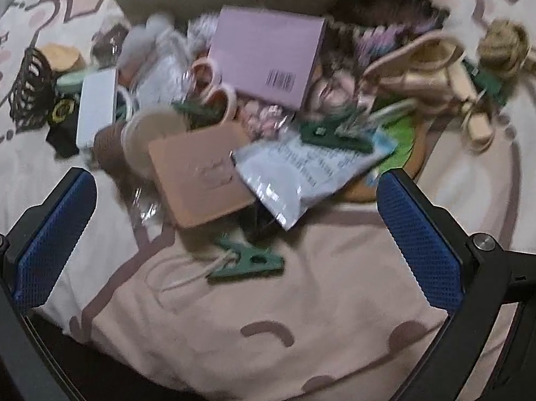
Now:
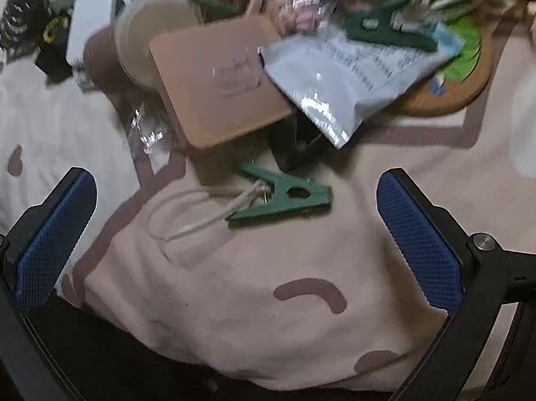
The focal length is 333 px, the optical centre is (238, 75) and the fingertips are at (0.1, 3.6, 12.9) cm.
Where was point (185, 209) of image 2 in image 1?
[174, 268]
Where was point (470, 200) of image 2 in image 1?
[394, 267]
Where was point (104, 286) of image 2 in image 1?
[108, 325]
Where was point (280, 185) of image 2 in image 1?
[245, 254]
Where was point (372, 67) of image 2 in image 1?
[317, 168]
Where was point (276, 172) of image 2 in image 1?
[243, 243]
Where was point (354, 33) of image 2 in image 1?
[307, 138]
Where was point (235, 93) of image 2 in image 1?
[212, 187]
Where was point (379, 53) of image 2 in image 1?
[325, 155]
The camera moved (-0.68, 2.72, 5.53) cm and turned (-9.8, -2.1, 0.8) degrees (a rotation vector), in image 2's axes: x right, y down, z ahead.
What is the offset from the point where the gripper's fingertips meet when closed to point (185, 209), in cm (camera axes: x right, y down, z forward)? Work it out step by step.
Same point in image 1: (174, 268)
Lens distortion: too large to triangulate
Depth by eye ≈ 16.7 cm
Right of the camera ≈ -2.9 cm
Down from the camera ≈ 7.2 cm
Offset = (right, down, depth) − fingertips = (-2.9, 7.2, 16.7) − (0.1, 3.6, 12.9) = (-3.0, 3.6, 3.8) cm
Is that point where the fingertips would close? no
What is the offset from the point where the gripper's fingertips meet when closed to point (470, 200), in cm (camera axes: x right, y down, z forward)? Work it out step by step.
Same point in image 1: (394, 267)
Lens distortion: too large to triangulate
Depth by eye ≈ 12.2 cm
Right of the camera ≈ 11.1 cm
Down from the camera ≈ 6.0 cm
Offset = (right, down, depth) − fingertips = (11.1, 6.0, 12.2) − (0.1, 3.6, 12.9) = (11.0, 2.4, -0.7) cm
Is that point where the fingertips would close? no
